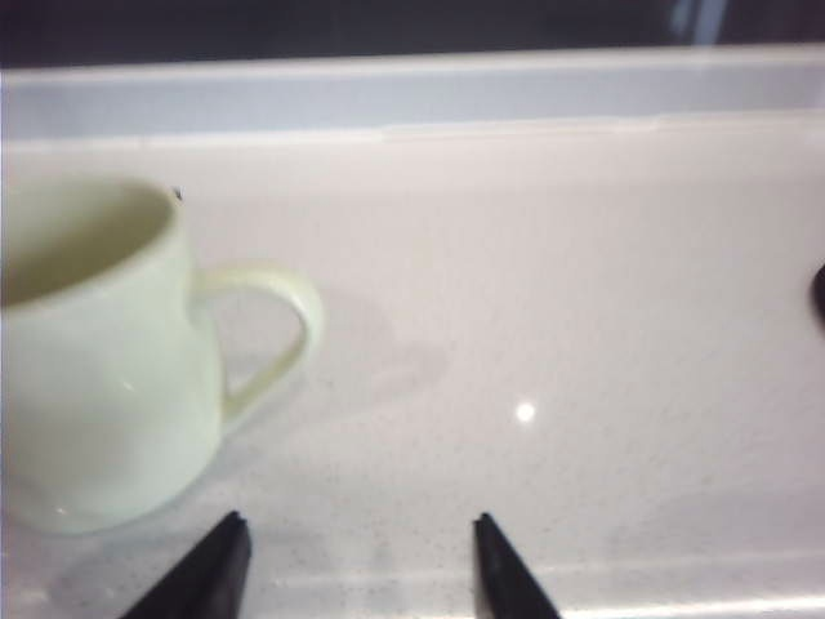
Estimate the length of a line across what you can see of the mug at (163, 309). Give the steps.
True span ≈ 10.1 cm
Edge pixels: (161, 186), (167, 501)
Span in pixels = √((167 − 161)² + (501 − 186)²) = 315 px
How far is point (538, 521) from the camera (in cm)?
18.9
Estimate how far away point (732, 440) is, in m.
0.216
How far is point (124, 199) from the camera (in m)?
0.197
